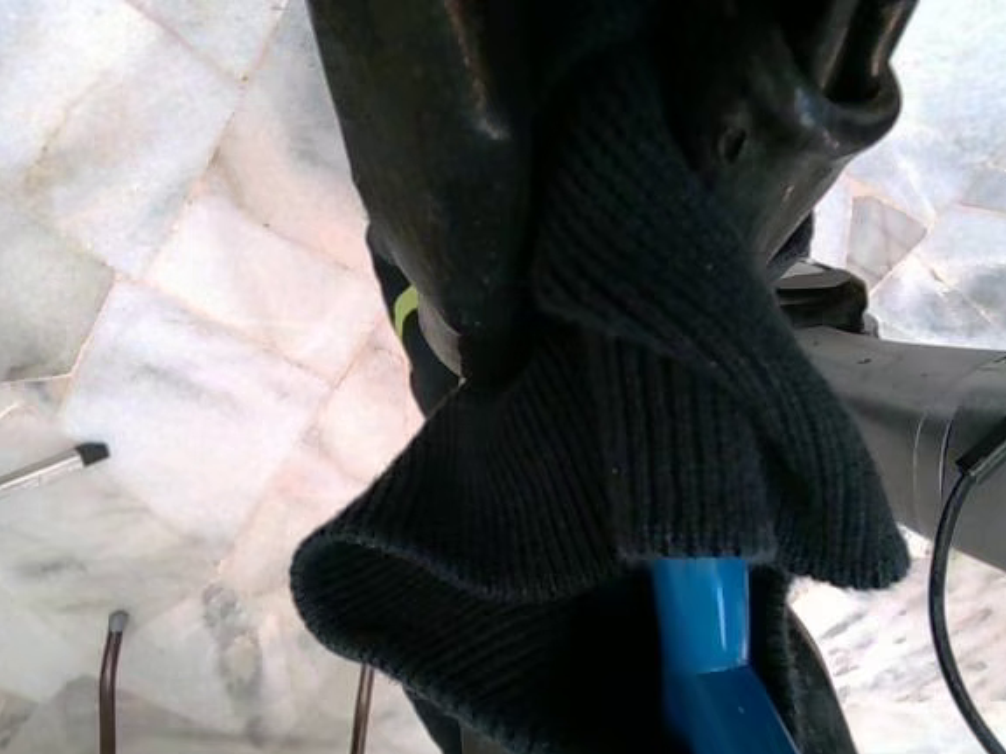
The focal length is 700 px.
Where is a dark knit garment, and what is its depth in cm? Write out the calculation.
Position in the image: (462, 611)
Edges: (314, 632), (821, 379)
Size in the image = sqrt((821 - 314)^2 + (632 - 379)^2) = 567 px
True size: about 6.0 cm
Depth = focal length * true size / size in the image = 700 * 6.0 / 567 = 7.4 cm
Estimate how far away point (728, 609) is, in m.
0.071
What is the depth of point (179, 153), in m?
0.763
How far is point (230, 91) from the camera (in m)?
0.738
